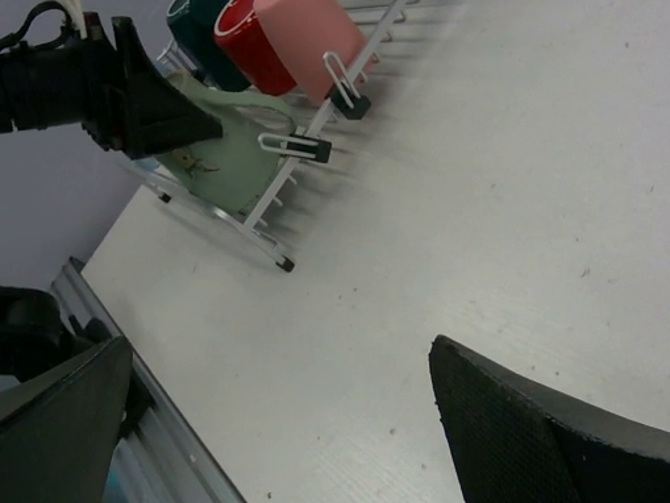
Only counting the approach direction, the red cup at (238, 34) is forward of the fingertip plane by 0.416 m.
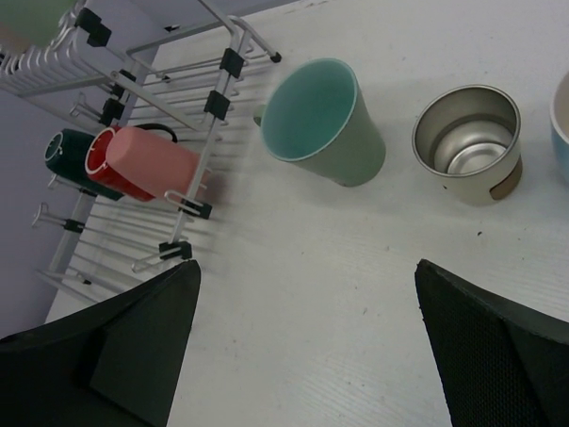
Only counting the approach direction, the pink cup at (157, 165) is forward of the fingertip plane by 0.247 m.
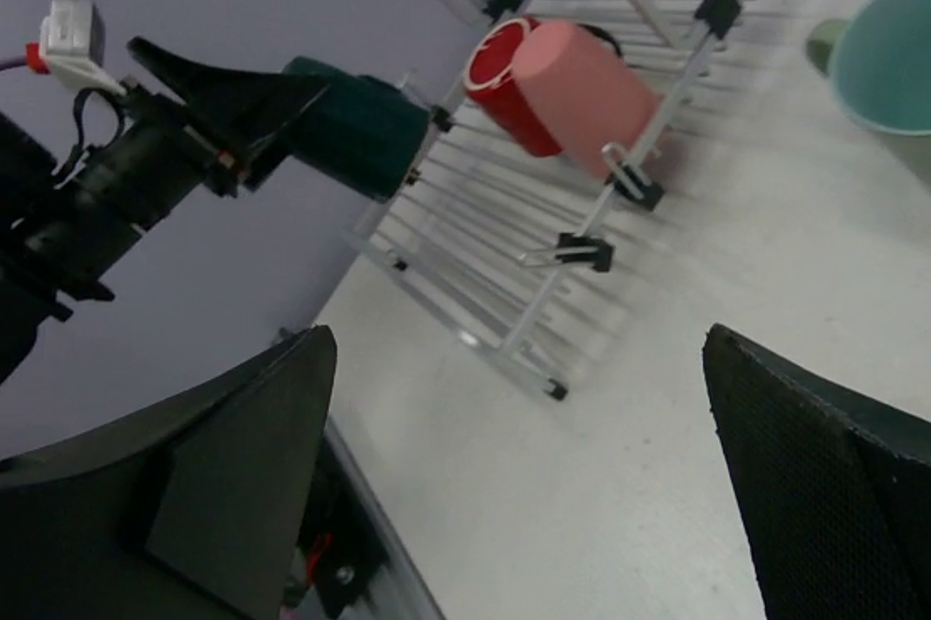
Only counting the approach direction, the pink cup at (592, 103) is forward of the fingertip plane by 0.276 m.
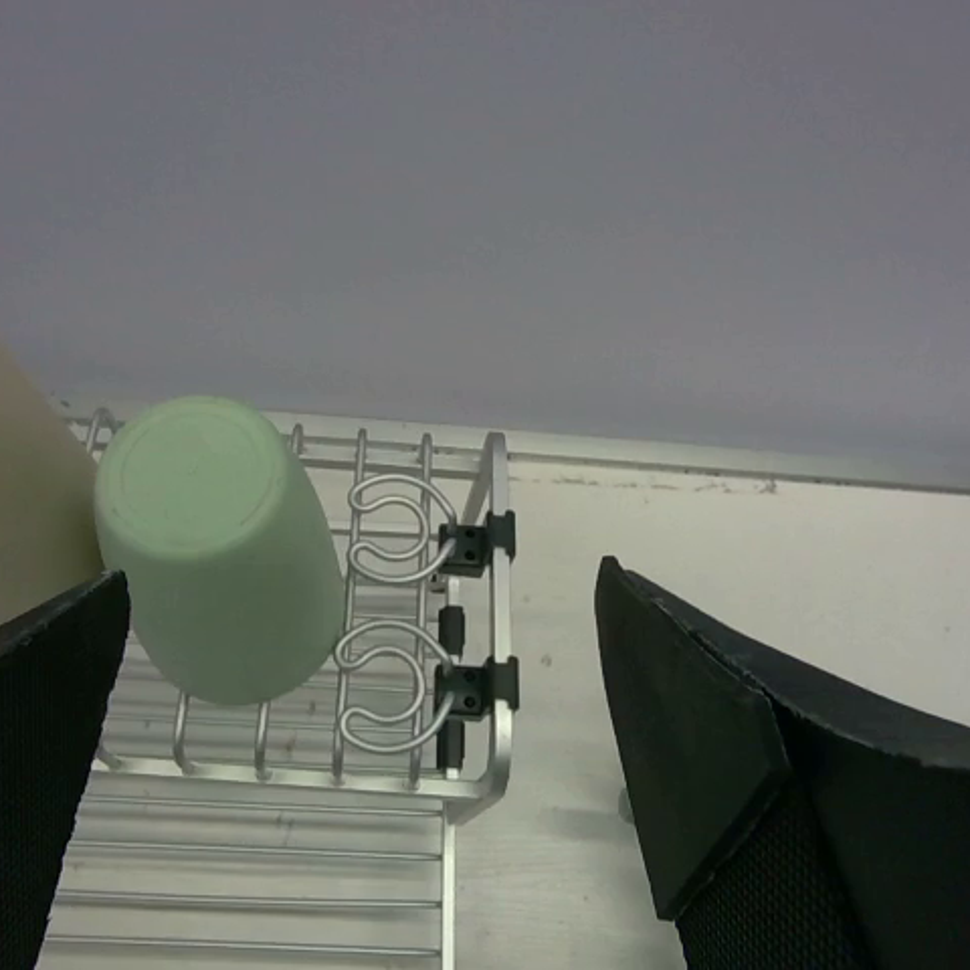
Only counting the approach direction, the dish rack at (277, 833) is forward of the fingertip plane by 0.086 m.
